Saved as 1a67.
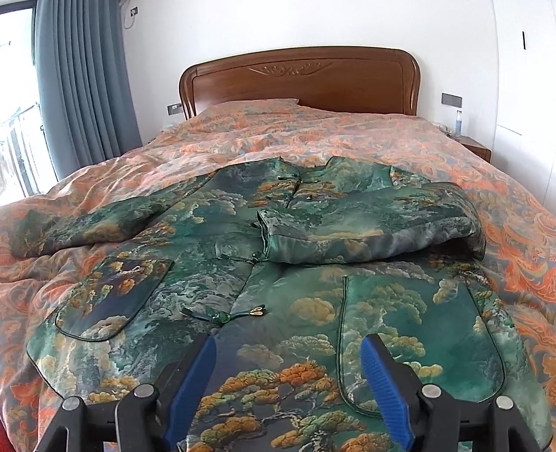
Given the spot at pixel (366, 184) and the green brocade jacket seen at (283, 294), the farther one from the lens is the spot at pixel (366, 184).
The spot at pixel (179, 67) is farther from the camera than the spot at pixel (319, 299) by 1746 millimeters.
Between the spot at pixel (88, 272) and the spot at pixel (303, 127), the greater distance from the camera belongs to the spot at pixel (303, 127).
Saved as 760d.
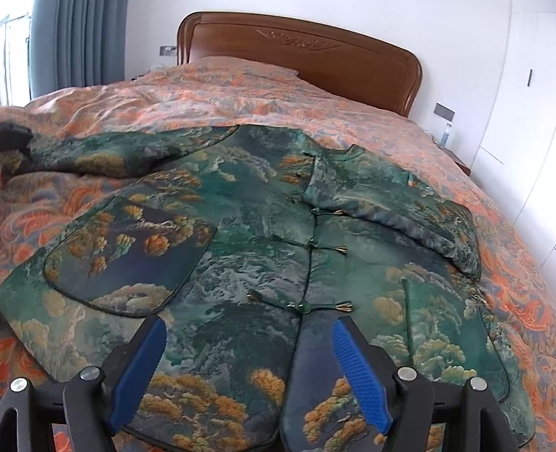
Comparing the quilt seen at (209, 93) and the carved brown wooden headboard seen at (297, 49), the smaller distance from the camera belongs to the quilt.
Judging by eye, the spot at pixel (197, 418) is 117 millimeters from the camera.
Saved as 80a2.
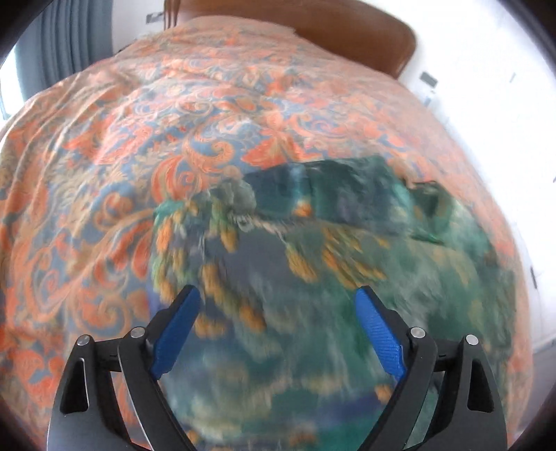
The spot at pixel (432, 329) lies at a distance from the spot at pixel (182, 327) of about 194 millimeters.
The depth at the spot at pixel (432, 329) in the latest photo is 139 millimeters.
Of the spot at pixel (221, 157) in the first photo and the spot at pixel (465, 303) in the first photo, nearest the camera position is the spot at pixel (465, 303) in the first photo.
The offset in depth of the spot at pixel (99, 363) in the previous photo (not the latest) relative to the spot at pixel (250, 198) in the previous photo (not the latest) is -206 millimeters.
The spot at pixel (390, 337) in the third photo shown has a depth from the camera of 65 millimeters.
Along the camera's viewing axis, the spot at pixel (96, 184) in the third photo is 144 millimeters out.
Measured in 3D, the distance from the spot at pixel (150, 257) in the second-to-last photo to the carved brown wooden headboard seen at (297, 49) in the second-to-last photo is 1826 millimeters.
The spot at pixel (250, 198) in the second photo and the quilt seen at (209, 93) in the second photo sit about 802 millimeters from each other.
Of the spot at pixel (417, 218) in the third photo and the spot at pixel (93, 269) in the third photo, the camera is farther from the spot at pixel (417, 218) in the third photo.
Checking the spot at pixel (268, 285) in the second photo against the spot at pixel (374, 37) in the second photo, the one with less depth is the spot at pixel (268, 285) in the second photo.
